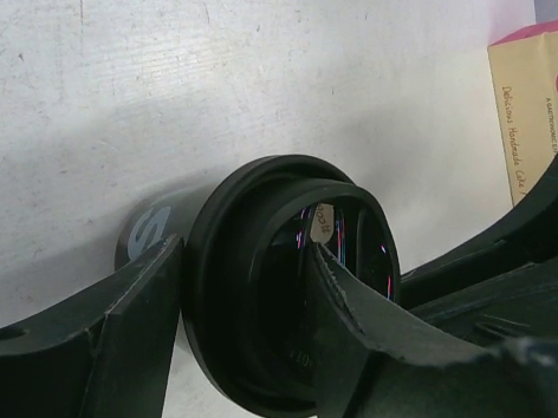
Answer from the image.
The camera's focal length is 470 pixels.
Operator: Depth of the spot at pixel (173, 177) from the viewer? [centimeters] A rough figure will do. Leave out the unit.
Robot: 23
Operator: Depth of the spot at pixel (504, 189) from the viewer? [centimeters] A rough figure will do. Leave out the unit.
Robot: 51
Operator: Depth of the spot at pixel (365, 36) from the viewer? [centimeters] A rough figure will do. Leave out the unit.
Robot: 34
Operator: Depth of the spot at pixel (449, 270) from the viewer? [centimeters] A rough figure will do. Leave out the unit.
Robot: 20
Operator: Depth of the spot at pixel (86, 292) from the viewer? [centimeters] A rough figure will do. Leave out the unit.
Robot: 10
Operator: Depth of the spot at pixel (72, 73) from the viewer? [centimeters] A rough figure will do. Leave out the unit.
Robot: 20
